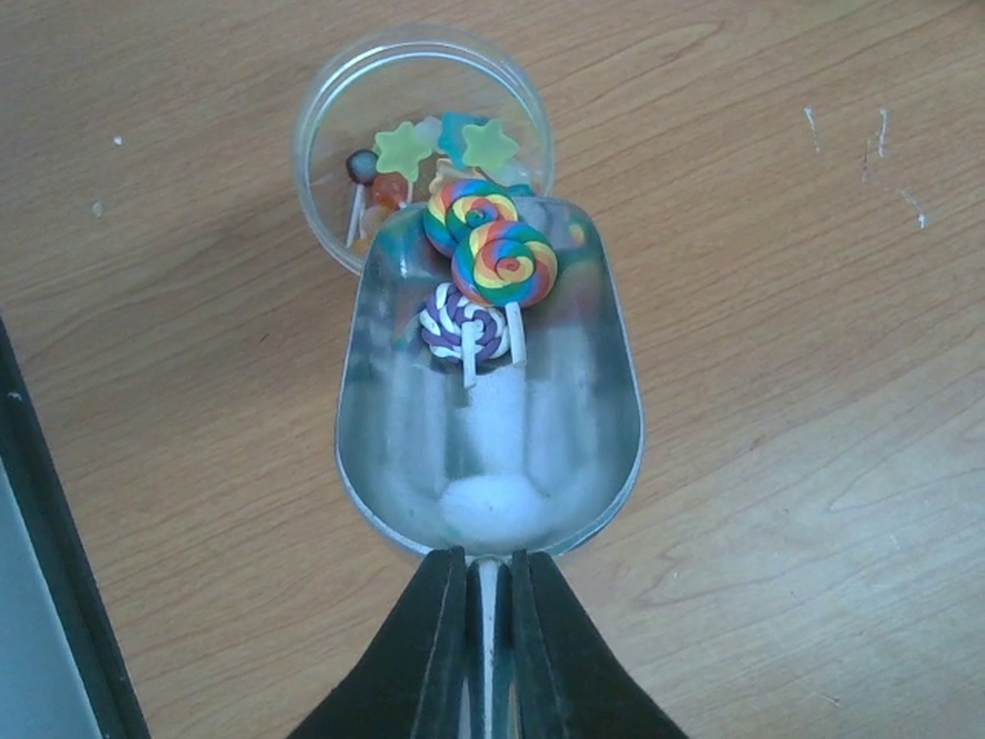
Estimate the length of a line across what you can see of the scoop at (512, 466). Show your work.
Real span ≈ 5.8 cm
Edge pixels: (344, 478), (641, 458)
Span in pixels = sqrt((641 - 344)^2 + (478 - 458)^2) = 298 px
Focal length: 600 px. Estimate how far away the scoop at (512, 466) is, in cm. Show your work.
Distance = focal length * real span / span in pixels = 600 * 5.8 / 298 = 11.7 cm
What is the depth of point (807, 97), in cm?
25.2
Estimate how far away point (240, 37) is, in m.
0.251
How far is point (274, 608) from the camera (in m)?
0.234
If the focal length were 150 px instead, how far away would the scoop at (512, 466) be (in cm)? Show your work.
Distance = focal length * real span / span in pixels = 150 * 5.8 / 298 = 2.9 cm
